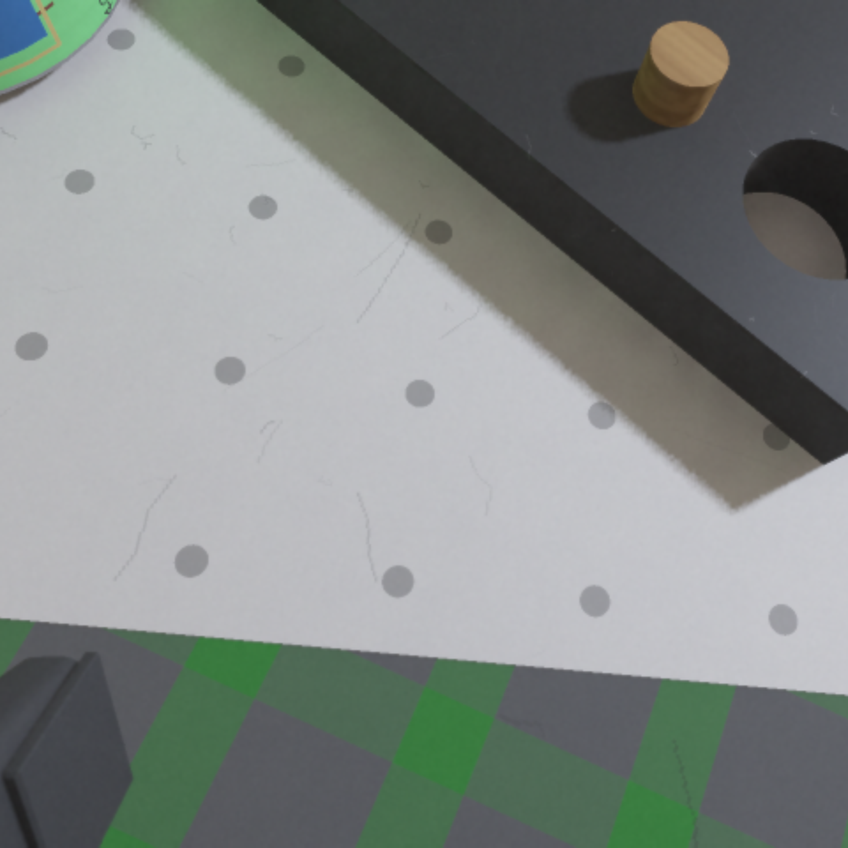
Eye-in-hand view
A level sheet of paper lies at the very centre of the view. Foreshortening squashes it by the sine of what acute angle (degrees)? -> 72
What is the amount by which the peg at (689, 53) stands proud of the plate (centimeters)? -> 1.1
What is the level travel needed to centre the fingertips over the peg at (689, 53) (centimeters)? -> 11.2
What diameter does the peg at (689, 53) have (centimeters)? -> 1.4
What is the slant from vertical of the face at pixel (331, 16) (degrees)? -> 0
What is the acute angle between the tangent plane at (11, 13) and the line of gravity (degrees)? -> 0
